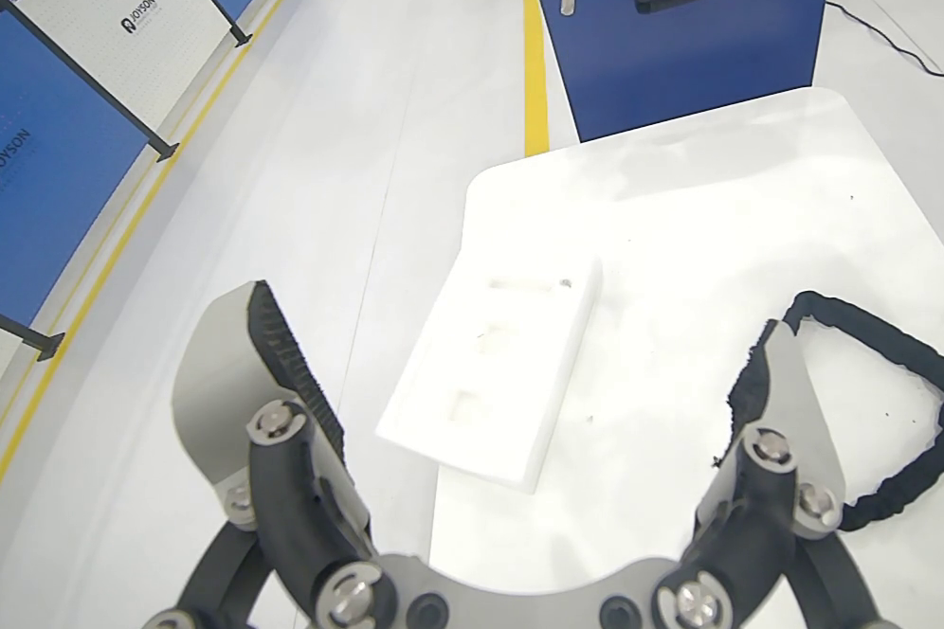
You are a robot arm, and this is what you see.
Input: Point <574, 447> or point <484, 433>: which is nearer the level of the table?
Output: point <574, 447>
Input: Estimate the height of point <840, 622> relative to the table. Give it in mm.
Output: approximately 397 mm
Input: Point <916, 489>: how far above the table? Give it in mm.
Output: approximately 22 mm
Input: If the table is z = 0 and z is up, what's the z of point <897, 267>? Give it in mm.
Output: approximately 0 mm
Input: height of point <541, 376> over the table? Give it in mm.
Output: approximately 40 mm
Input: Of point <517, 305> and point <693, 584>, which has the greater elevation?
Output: point <693, 584>
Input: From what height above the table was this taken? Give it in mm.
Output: approximately 493 mm
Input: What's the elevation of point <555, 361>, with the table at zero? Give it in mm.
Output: approximately 40 mm
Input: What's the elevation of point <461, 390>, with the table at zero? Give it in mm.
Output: approximately 32 mm
